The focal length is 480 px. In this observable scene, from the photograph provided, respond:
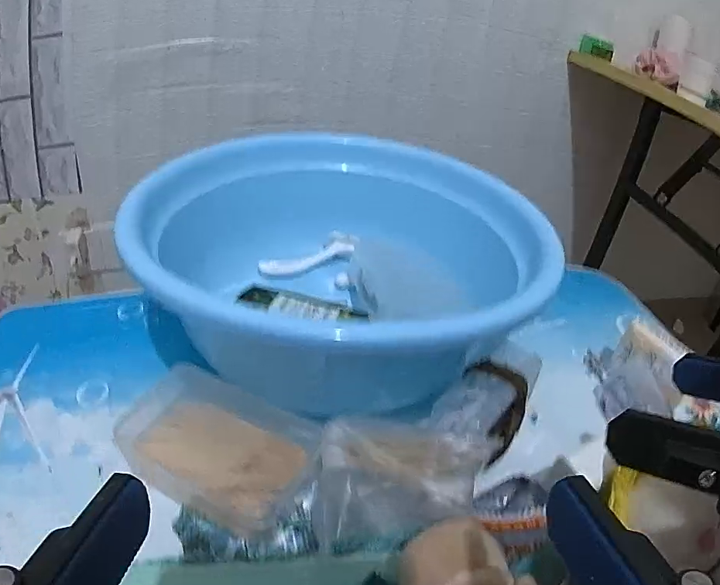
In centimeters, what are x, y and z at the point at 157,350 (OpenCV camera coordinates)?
(-13.1, 3.5, 28.6)

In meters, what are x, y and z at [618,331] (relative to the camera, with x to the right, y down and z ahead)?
(0.223, 0.029, 0.366)

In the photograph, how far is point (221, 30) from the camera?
63.2 centimetres

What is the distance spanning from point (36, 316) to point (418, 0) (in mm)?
715

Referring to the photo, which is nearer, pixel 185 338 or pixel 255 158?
pixel 185 338

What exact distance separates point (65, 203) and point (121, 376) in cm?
61.8

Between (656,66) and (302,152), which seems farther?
(656,66)

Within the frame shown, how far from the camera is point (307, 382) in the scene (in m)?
0.212

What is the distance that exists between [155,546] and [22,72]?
748mm

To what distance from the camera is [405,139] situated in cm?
83.3

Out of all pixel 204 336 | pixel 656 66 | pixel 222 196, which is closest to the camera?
pixel 204 336

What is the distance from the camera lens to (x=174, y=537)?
185 mm

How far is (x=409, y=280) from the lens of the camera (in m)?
0.345

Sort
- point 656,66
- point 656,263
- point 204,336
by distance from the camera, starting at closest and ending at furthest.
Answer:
1. point 204,336
2. point 656,66
3. point 656,263

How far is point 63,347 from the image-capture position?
276 millimetres

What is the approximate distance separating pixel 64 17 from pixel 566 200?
105.3 cm

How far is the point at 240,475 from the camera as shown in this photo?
0.205m

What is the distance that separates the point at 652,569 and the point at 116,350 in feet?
1.004

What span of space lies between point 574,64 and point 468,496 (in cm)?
91.9

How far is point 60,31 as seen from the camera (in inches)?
21.33

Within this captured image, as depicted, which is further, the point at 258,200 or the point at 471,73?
the point at 471,73

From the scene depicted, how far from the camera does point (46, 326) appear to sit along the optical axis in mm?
293

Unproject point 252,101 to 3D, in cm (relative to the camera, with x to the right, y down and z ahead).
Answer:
(-17.1, -31.4, 71.9)
